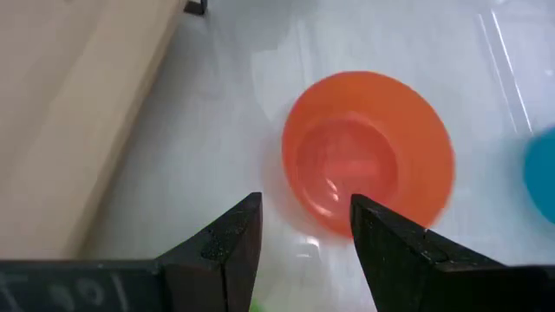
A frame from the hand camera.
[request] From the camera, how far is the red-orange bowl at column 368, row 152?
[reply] ~22.5 centimetres
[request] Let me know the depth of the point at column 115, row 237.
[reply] ~18.6 centimetres
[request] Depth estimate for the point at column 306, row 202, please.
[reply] ~20.0 centimetres
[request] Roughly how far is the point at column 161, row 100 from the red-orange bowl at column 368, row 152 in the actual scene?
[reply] ~16.8 centimetres
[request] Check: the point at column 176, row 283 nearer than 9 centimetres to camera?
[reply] yes
